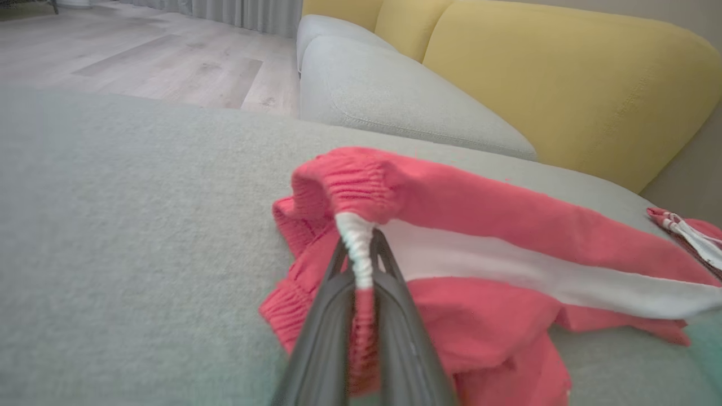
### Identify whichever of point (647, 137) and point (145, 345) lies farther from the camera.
point (647, 137)

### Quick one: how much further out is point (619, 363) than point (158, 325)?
4.7 cm

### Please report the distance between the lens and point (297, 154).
26.0 cm

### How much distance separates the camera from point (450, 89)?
87.7 cm

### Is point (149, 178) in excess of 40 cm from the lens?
no

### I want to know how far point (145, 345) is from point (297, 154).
18.8 cm

